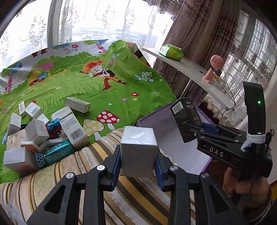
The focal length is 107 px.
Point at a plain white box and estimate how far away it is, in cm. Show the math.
Location: (138, 150)
Edge pixels: (120, 151), (158, 152)
Span in the image = √((158 − 120)² + (152 − 151)²) = 38 px
Physical span ≈ 3.3 cm
Depth = focal length × physical span ÷ span in the image = 107 × 3.3 ÷ 38 = 9.3 cm
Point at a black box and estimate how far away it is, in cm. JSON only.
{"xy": [186, 119], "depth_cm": 18.1}
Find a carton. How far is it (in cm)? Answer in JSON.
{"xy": [173, 143], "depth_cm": 36.1}
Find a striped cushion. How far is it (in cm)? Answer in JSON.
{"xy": [110, 204], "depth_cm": 9.3}
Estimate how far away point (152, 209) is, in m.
0.093
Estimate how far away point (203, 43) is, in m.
0.805
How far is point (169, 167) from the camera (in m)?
0.076
